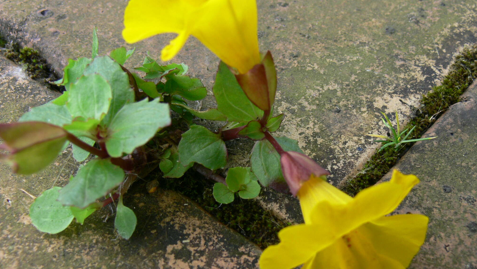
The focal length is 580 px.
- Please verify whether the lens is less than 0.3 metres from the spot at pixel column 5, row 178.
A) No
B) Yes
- B
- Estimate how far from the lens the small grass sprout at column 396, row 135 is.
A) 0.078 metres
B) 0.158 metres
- B
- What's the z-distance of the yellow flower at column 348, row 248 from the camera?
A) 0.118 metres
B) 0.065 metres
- A
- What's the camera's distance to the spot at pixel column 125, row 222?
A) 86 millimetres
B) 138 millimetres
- B
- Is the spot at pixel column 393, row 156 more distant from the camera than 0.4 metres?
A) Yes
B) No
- B
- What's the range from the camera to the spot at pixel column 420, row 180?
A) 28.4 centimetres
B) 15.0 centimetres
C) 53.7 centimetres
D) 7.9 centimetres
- B
